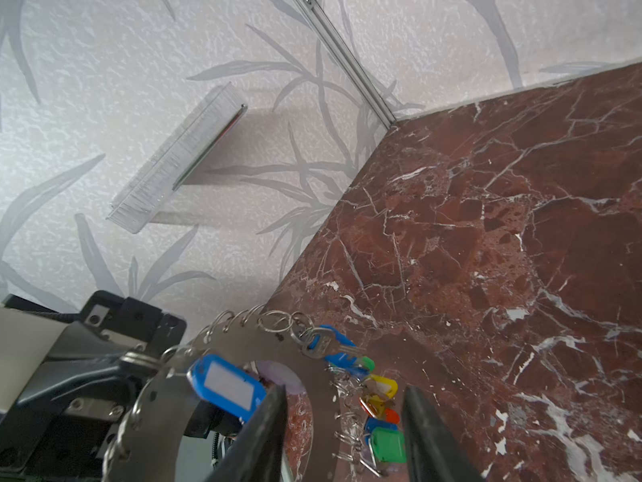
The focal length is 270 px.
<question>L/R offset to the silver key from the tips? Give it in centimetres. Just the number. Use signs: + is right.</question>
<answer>-0.6</answer>
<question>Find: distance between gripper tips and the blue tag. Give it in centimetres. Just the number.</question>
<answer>6.8</answer>
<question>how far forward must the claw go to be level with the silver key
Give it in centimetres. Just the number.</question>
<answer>5.3</answer>
